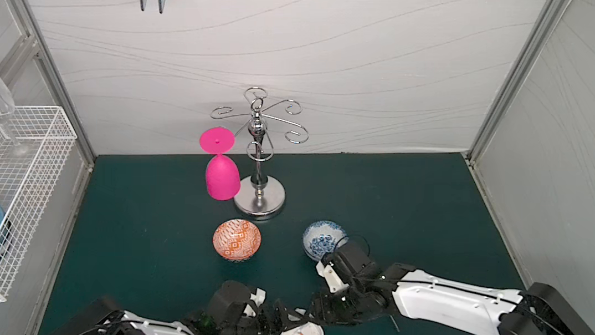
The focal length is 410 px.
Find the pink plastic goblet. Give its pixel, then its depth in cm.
(224, 178), 92.5 cm
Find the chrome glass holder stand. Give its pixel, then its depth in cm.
(260, 196), 111.4 cm
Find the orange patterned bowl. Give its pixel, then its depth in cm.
(238, 239), 102.3 cm
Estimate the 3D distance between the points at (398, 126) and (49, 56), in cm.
95.0
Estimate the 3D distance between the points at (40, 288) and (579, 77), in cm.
132.5
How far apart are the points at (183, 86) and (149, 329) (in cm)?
70.3
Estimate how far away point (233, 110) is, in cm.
94.1
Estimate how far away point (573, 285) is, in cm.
65.7
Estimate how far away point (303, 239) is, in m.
0.992
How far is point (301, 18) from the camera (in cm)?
93.5
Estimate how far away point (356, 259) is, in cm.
71.8
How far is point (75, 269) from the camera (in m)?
1.031
